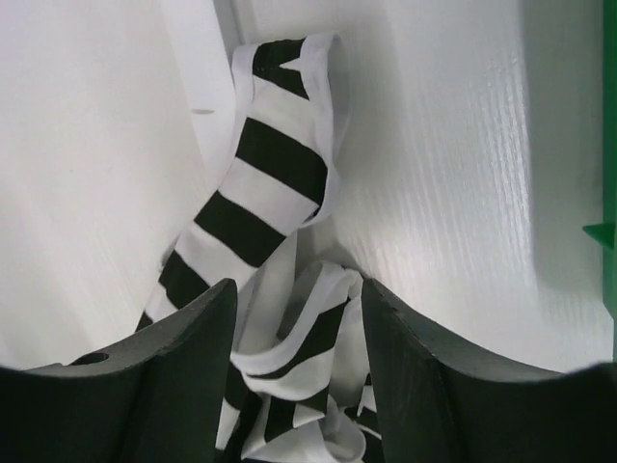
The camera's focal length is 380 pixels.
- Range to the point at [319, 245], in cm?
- It's about 21.9 centimetres away.
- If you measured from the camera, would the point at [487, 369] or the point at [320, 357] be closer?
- That's the point at [487, 369].
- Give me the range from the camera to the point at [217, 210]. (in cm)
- Maybe 17.9 centimetres.
